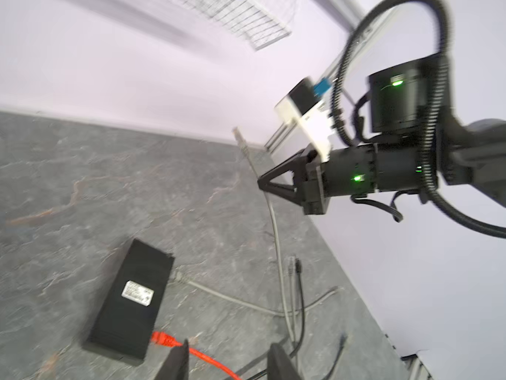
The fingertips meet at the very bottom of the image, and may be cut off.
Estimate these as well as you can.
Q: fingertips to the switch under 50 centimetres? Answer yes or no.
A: yes
